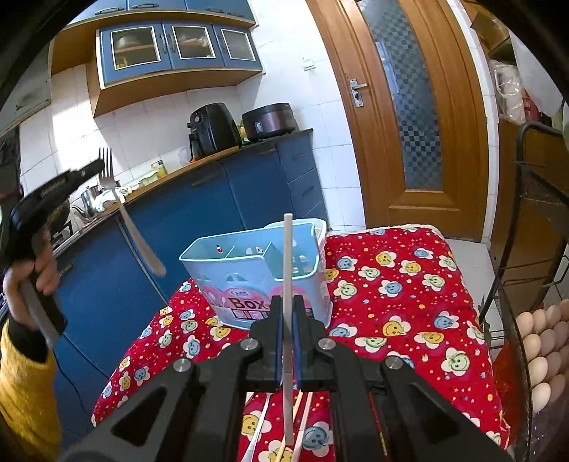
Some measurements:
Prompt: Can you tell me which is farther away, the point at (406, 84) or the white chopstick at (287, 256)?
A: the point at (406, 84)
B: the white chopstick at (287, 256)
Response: A

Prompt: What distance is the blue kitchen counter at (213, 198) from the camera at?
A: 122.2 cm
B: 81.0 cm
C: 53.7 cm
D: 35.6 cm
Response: B

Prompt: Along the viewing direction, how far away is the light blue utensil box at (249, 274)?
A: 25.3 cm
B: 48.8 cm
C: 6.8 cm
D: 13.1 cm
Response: A

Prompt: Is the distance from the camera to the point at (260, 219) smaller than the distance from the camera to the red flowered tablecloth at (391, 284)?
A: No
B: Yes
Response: A

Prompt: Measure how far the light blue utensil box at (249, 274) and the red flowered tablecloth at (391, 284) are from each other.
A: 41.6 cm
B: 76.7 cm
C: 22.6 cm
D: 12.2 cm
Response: C

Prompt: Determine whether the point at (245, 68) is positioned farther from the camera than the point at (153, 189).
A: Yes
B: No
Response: A

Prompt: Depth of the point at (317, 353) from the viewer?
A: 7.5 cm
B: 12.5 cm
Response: A

